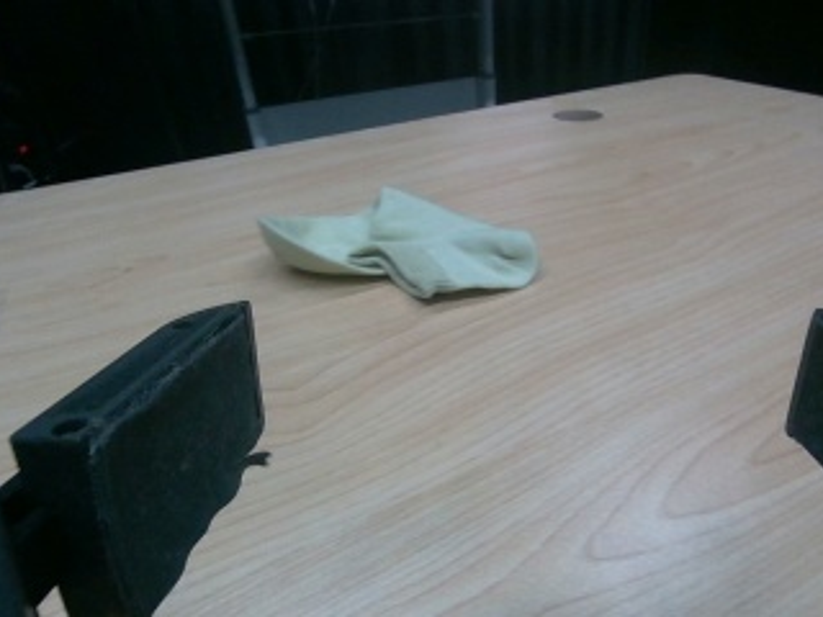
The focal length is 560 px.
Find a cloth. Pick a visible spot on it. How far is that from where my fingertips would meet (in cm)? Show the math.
Where the fingertips would meet: pixel (521, 346), depth: about 11.4 cm
Cloth: pixel (441, 250), depth: about 29.1 cm
Forward = object depth - fingertip depth = 29.1 - 11.4 = 17.7 cm
Right of the fingertips: about -2.6 cm
Down from the fingertips: about -3.8 cm
Distance = sqrt(forward^2 + right^2 + down^2) = sqrt(17.7^2 + (-2.6)^2 + (-3.8)^2) = 18.3 cm
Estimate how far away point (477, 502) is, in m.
0.173
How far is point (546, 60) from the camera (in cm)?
203.9
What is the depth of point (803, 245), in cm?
30.5
